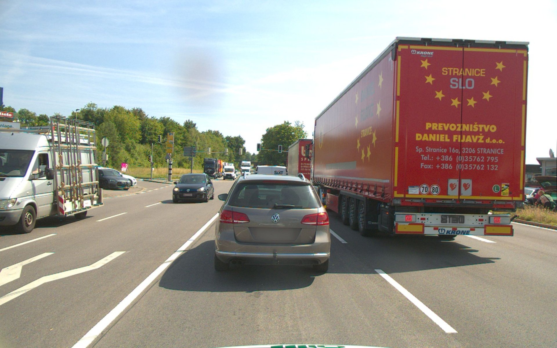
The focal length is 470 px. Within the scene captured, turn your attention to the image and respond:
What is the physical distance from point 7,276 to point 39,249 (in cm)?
250

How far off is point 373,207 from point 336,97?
5.70 m

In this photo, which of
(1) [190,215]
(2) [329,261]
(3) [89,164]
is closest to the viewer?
(2) [329,261]

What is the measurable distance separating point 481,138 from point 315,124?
13402 mm

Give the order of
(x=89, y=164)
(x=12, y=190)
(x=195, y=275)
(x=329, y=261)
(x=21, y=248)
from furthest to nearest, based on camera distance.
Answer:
(x=89, y=164) > (x=12, y=190) > (x=21, y=248) > (x=329, y=261) > (x=195, y=275)

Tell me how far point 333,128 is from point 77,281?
11.6 meters

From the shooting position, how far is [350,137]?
529 inches

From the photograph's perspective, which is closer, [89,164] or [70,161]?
[70,161]

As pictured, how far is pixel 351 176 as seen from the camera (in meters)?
13.2

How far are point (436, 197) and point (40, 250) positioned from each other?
7.77 meters

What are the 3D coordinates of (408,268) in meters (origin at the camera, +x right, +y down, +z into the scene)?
(2.09, 1.54, 7.77)

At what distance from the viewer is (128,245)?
9759mm

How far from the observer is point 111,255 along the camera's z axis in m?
8.68

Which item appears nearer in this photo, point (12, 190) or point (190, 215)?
point (12, 190)

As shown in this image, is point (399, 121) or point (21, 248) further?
point (21, 248)

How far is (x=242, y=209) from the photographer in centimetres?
646

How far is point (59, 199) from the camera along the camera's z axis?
13.1m

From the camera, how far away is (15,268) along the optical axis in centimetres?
752

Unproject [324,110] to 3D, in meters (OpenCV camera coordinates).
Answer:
(1.67, -2.35, 19.04)

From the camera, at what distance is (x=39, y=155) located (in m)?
13.0

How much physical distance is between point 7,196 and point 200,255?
19.9ft

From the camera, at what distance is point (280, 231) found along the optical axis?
21.0 ft

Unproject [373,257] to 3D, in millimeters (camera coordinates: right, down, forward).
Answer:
(1689, 1537, 8731)
